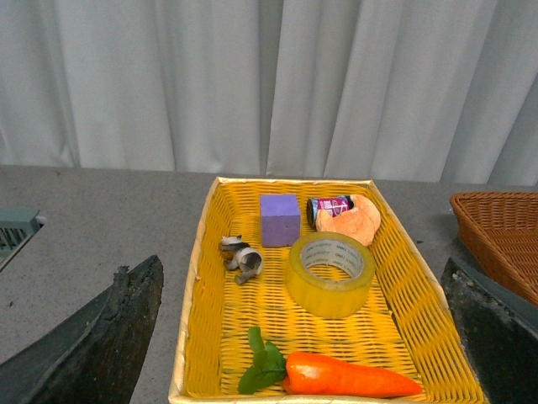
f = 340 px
Input: fingertips to the wide yellowish translucent tape roll, full move in tool frame pls
A rough figure will do. Spell it out.
Output: six centimetres right, twenty-three centimetres down and twenty-one centimetres forward
Input: how far left-right is the yellow basket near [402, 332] relative to the hand
A rough figure will do. Spell it out.
Output: fifteen centimetres right
Input: How far must I push the gripper forward so the fingertips line up with the yellow basket? A rough figure will do. Spell it out.
Output: nineteen centimetres
Input: In the gripper's frame of reference, is the yellow basket up or down from the jaws' axis, and how much? A rough figure will do. Spell it out.
Output: twenty-six centimetres down
